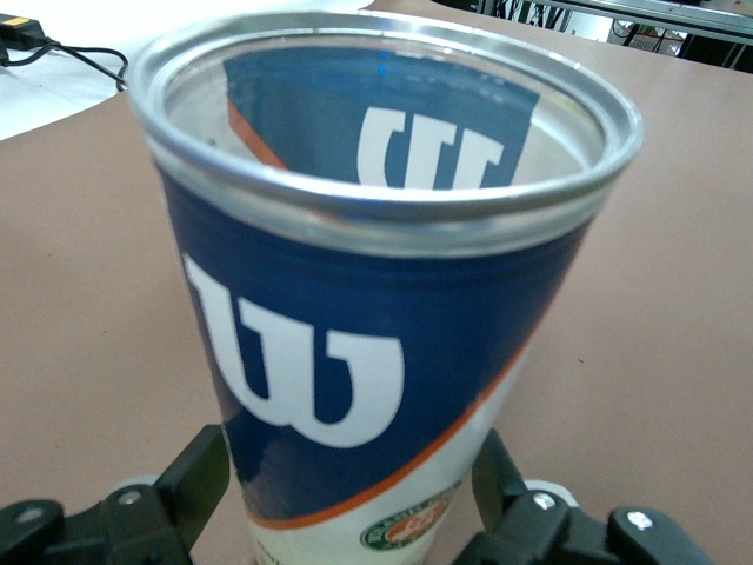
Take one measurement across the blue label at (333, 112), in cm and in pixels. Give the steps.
Physical size: about 7.9 cm
Edge pixels: (229, 99), (525, 136)
Size in the image = sqrt((525 - 229)^2 + (136 - 99)^2) = 298 px
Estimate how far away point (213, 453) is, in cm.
13.9
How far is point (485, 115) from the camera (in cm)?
12.8
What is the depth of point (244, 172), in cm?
6.7
